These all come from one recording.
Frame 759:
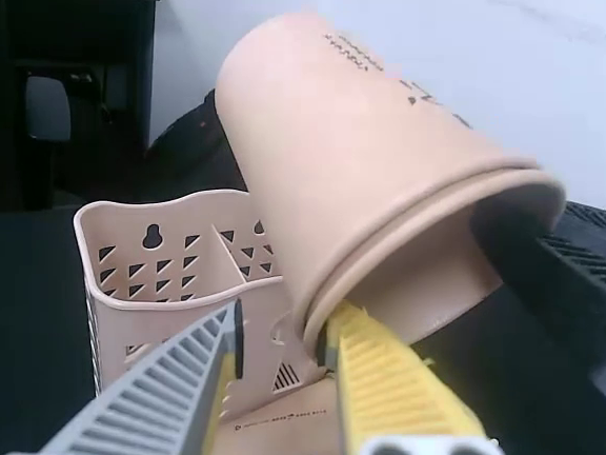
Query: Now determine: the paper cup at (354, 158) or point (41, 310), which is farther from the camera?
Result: point (41, 310)
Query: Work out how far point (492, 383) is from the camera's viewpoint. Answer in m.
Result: 0.429
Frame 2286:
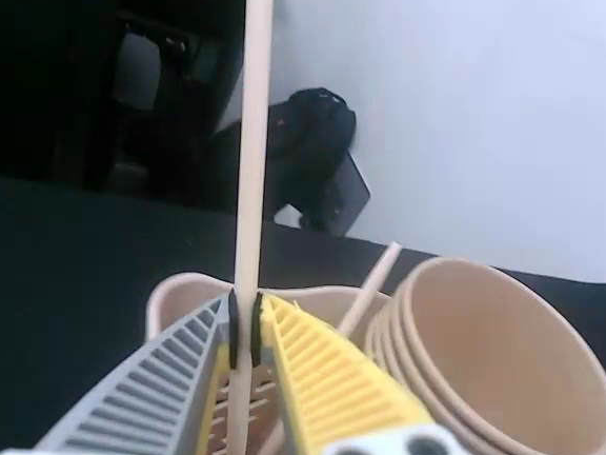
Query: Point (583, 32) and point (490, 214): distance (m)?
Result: 0.328
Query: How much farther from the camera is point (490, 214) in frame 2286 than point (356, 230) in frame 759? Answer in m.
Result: 0.791
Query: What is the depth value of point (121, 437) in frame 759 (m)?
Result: 0.080
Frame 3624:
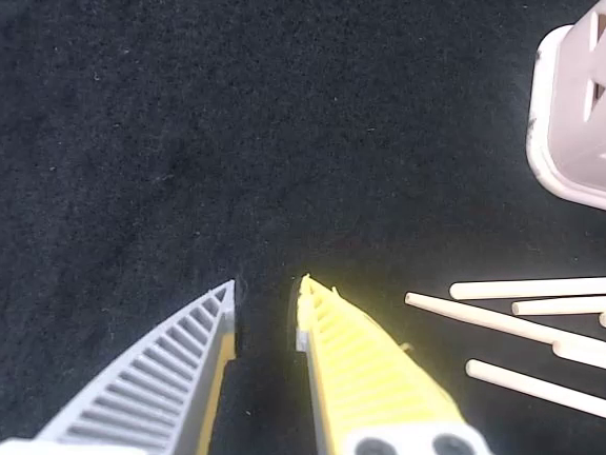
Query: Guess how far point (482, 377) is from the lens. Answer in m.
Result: 0.158
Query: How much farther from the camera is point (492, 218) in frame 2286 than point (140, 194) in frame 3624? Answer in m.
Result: 0.741
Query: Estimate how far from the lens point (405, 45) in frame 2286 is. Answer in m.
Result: 1.123
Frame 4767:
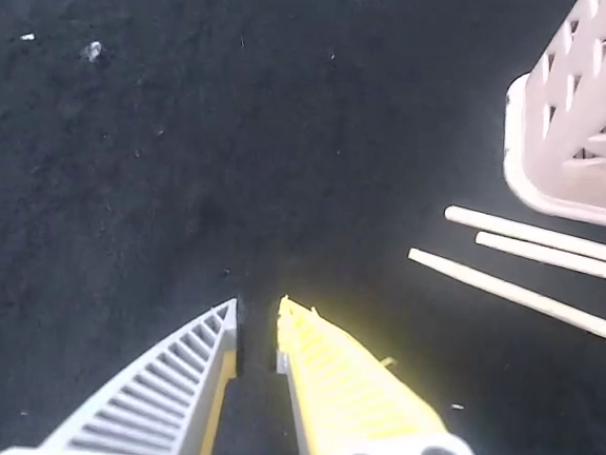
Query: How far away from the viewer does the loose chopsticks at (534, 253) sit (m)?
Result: 0.190
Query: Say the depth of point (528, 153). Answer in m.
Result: 0.192
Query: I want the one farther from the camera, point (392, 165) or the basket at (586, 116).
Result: point (392, 165)
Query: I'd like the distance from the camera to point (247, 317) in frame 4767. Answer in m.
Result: 0.173
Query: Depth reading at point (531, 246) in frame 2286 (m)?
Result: 0.831
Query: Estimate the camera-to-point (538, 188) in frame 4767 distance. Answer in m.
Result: 0.193
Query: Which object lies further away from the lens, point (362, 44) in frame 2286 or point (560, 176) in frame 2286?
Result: point (362, 44) in frame 2286
